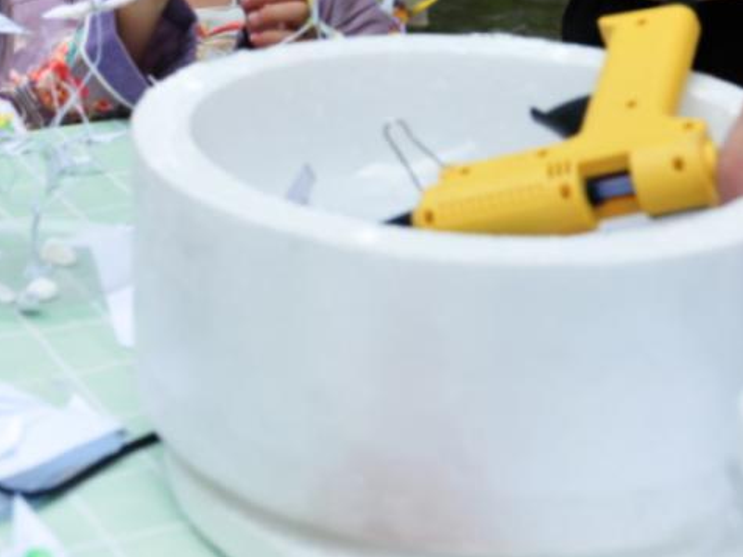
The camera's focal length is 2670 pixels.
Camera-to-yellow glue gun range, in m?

1.4 m.

